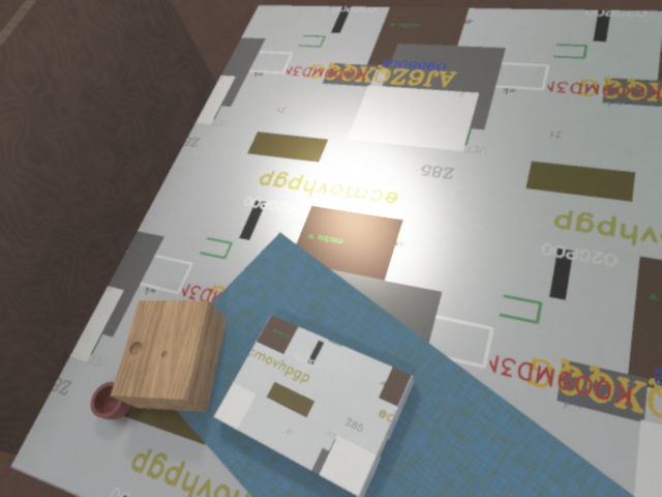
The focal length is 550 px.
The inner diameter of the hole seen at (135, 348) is 0.6 in.
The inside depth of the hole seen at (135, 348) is 0.2 in.
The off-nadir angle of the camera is 32 degrees.
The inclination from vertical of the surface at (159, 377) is 90 degrees.
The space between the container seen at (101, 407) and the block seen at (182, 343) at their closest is 0.3 in.
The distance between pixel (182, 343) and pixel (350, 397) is 7.3 in.
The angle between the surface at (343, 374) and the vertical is 90 degrees.
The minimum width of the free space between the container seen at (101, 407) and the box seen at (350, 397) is 4.5 in.
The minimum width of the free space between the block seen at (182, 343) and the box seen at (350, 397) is 0.8 in.
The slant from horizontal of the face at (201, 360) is 90 degrees.
